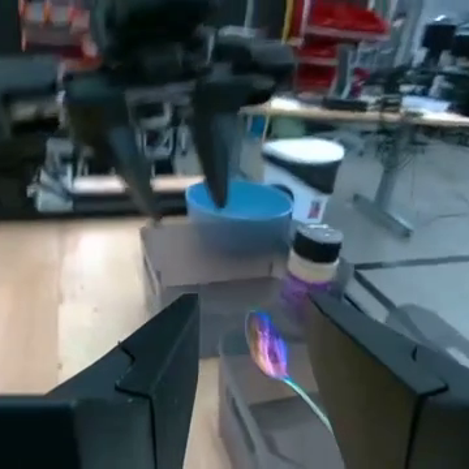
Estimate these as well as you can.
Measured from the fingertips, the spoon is 22.9 centimeters away.
